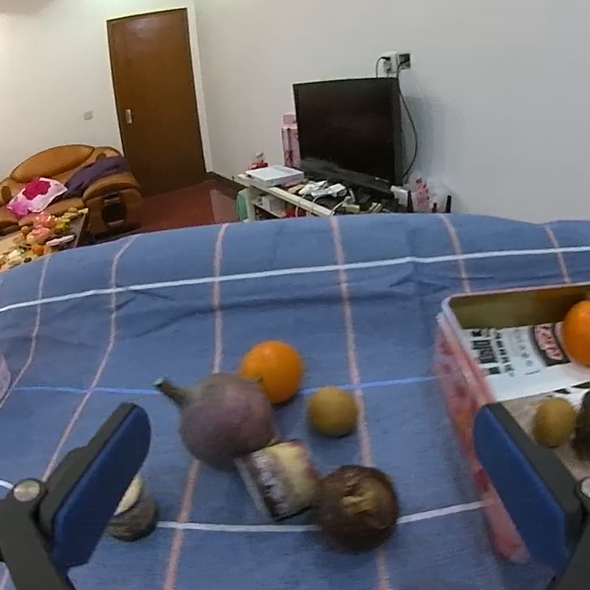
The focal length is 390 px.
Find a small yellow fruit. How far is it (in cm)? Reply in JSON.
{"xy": [333, 413], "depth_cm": 19.4}
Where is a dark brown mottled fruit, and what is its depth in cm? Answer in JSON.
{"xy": [358, 502], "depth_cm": 13.3}
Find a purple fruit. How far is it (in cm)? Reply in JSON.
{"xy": [227, 422], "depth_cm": 16.5}
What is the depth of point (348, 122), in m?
1.623
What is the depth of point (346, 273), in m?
0.275
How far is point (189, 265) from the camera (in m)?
0.288
